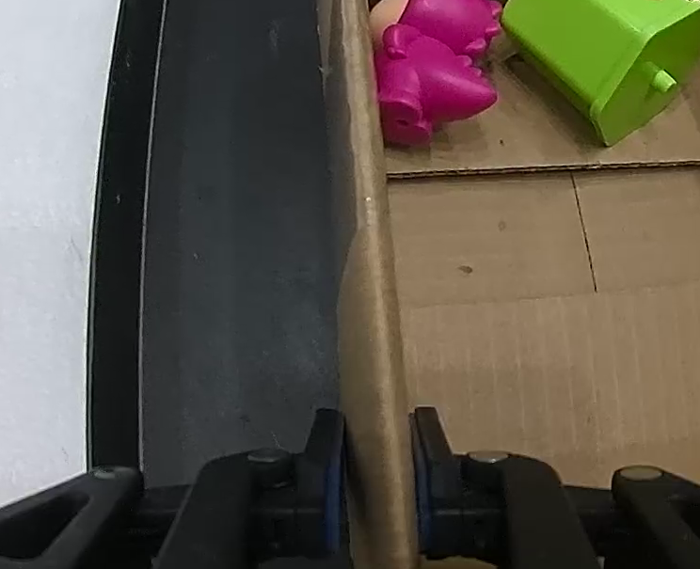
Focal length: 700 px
est. distance the surface at <285, 186> to the surface at <555, 29> - 10.3 centimetres
depth reading for the surface at <217, 146> - 24.2 centimetres
point-to-point distance the surface at <37, 289>–the surface at <217, 146> - 8.3 centimetres
the surface at <572, 345> camera range - 20.1 centimetres
estimated depth of the surface at <285, 186> - 23.7 centimetres
